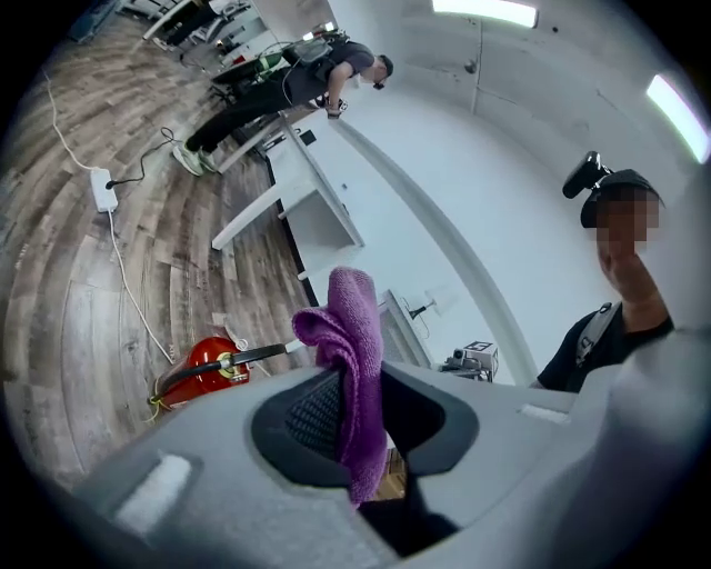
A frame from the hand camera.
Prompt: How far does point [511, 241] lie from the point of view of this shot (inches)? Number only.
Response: 42.2

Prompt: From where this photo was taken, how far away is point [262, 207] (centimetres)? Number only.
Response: 72.8

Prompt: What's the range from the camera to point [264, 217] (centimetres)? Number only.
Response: 157.0

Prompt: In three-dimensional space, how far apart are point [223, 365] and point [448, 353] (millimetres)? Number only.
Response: 1367

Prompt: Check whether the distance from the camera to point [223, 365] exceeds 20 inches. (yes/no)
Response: no

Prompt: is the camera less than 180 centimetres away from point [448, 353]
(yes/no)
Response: yes

